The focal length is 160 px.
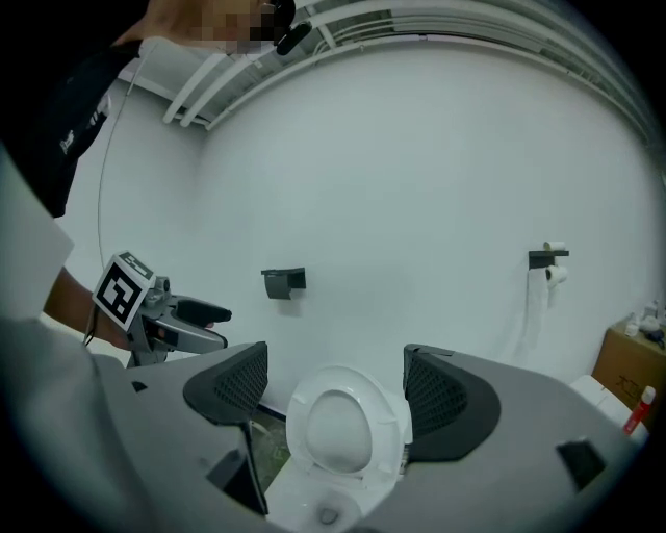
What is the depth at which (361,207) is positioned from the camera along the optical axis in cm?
60.0

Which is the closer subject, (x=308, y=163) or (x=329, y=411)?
(x=329, y=411)

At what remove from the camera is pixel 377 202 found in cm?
57.7

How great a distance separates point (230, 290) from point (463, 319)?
49.60 inches

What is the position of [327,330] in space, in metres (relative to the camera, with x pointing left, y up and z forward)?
(0.039, -0.280, 0.682)

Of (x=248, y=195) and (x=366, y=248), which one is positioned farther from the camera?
(x=248, y=195)

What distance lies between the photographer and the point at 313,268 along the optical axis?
2.257ft

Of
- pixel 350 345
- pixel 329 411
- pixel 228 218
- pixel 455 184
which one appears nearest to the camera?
pixel 329 411

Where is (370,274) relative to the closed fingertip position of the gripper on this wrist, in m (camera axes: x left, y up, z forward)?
(-0.144, 0.032, 0.496)

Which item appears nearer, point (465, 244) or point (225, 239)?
point (465, 244)

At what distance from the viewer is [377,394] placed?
0.332m

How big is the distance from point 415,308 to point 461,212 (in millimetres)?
402

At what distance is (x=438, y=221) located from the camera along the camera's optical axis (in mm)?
503

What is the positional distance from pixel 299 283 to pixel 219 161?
124.1 centimetres

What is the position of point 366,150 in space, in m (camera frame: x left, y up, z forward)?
(-0.133, 0.513, 0.574)

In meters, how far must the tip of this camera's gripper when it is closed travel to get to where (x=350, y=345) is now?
0.614

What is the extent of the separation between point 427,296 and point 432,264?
0.118m

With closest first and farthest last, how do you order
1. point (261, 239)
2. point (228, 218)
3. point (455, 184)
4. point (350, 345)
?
point (455, 184), point (350, 345), point (261, 239), point (228, 218)

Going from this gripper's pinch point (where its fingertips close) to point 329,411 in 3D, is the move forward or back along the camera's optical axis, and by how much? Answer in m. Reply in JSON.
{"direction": "forward", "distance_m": 0.270}

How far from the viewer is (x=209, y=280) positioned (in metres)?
1.012

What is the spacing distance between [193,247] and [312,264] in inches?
48.42

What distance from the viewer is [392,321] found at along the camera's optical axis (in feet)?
1.904

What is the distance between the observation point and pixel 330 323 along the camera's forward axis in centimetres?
67.5

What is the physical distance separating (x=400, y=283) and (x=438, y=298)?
157 mm

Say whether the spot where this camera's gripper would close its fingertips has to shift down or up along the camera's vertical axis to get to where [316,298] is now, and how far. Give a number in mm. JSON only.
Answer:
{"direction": "down", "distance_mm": 78}

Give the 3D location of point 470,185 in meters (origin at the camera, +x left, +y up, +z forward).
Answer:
(-0.516, 0.319, 0.445)

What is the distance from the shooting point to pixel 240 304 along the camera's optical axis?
88.3 centimetres
